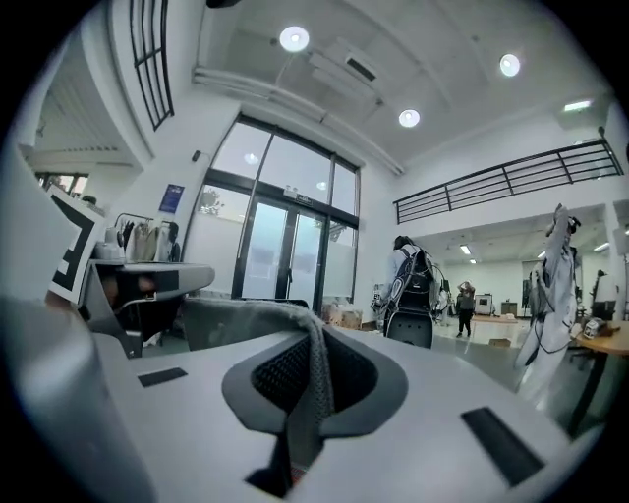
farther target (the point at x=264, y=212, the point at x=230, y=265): the point at x=264, y=212
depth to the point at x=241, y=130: 2.5 m
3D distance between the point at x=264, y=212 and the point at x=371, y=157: 3.8 m
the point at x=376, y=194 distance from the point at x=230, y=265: 4.2 m
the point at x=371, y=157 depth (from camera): 4.1 m
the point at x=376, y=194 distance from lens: 4.1 m
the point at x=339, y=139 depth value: 3.6 m
